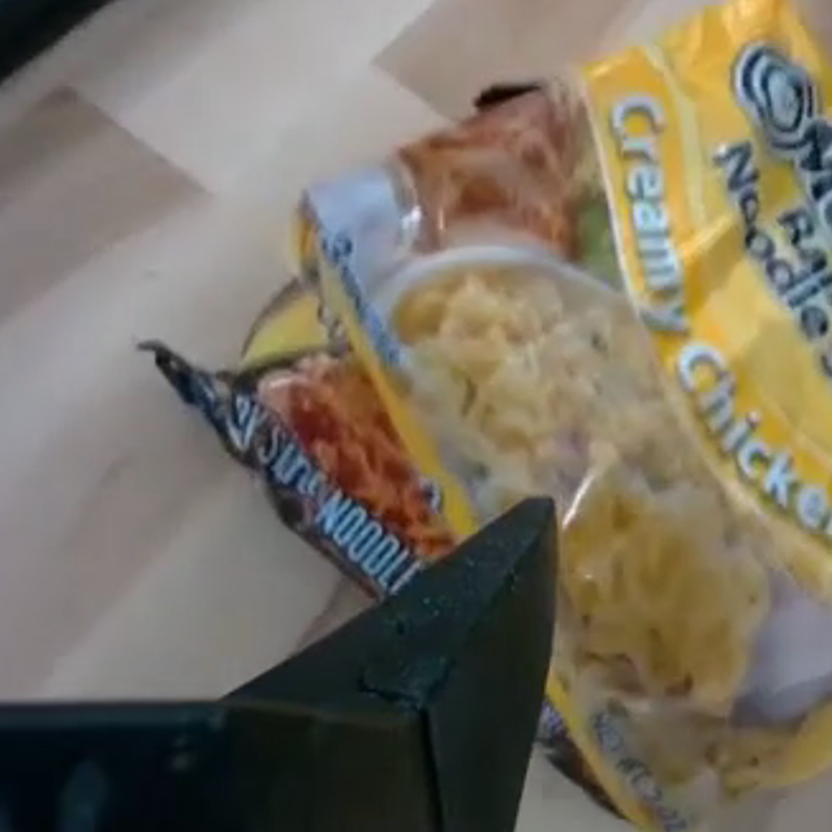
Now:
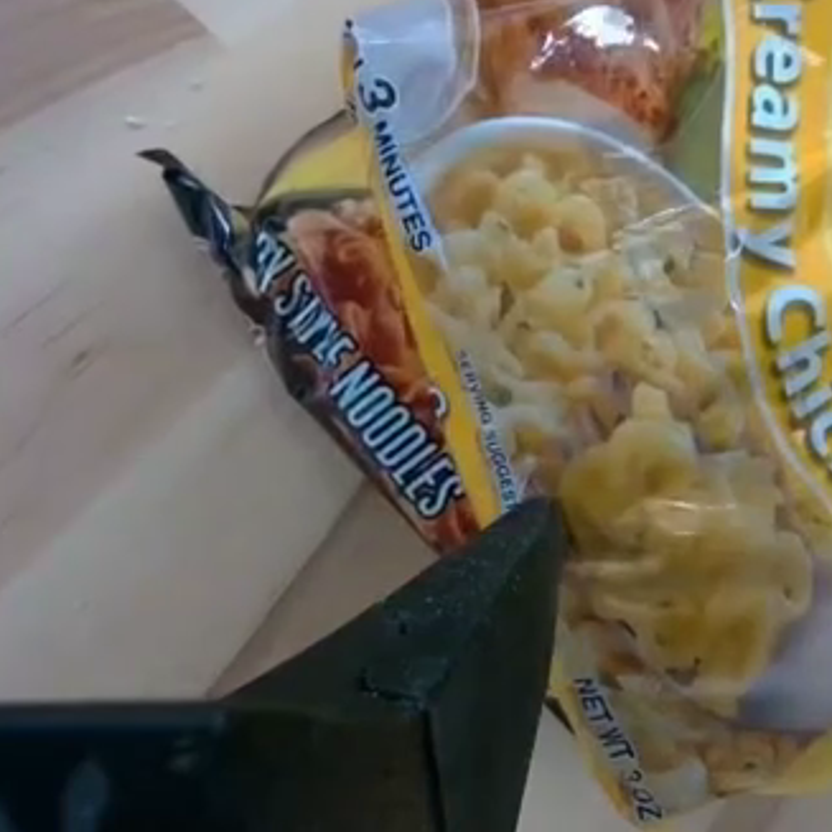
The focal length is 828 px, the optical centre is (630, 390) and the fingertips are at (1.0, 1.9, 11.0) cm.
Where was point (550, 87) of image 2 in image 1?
[476, 224]
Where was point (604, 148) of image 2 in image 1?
[527, 263]
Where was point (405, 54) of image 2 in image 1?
[357, 210]
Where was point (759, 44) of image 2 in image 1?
[629, 171]
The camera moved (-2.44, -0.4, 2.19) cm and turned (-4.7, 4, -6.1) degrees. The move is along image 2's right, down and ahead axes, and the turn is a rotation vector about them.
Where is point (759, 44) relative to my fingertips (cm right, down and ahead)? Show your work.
Match in image 1: (629, 171)
Lens distortion: small
Corrected for the turn = (629, 171) rotated by (4.7, -4, 6.1) degrees = (598, 94)
Parallax in x = 598 - 759 = -161 px
Pixels from centre = 598 - 630 = -32 px
Depth = (focal length · move right - pixels from centre · move ahead) / parallax = (828 · (-2.44) - (-32) · 2.19) / (-161) = (-2020.32 - (-70.08)) / (-161) = -1950.24 / (-161) = 12.1 cm
Right of the camera = (x - centre x) · depth / focal length = (759 - 630) · 12.1 / 828 = 1.9 cm
Down from the camera = (y - centre y) · depth / focal length = (44 - 390) · 12.1 / 828 = -5.1 cm
Offset = (right, down, depth) - fingertips = (1.9, -5.1, 12.1) - (1.0, 1.9, 11.0) = (0.9, -7.0, 1.1) cm
Between the fingers? no
